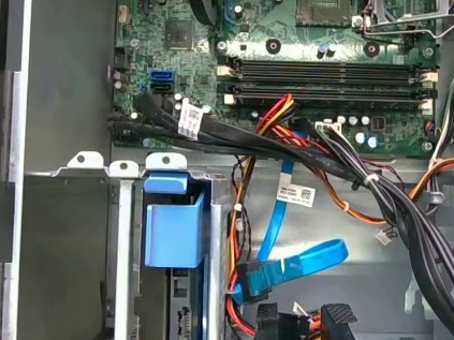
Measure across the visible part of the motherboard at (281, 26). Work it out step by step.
Actual size ≈ 23.4 cm
Endpoints: (117, 25), (431, 28)
Size in pixels = sqrt((431 - 117)^2 + (28 - 25)^2) = 314 px
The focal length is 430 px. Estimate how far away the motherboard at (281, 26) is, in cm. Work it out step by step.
Depth = focal length * actual size / size in pixels = 430 * 23.4 / 314 = 32.0 cm
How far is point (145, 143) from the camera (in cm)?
31.1
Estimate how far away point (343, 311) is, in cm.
15.2
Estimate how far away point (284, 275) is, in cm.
22.9
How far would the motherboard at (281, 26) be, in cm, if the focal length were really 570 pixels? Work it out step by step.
Depth = focal length * actual size / size in pixels = 570 * 23.4 / 314 = 42.5 cm
